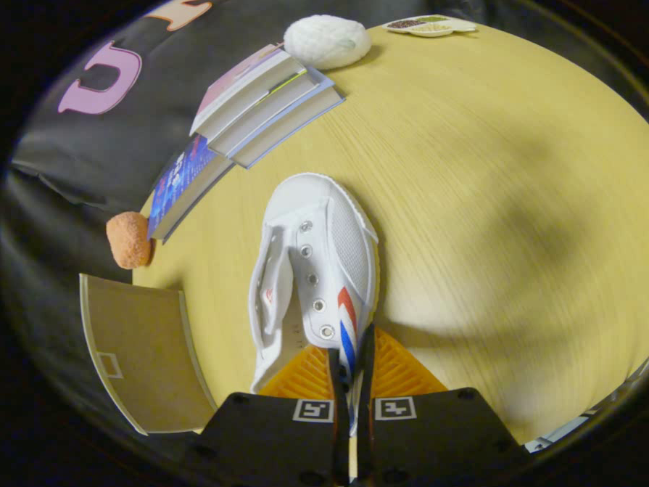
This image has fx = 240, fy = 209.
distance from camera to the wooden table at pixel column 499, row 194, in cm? 13.5
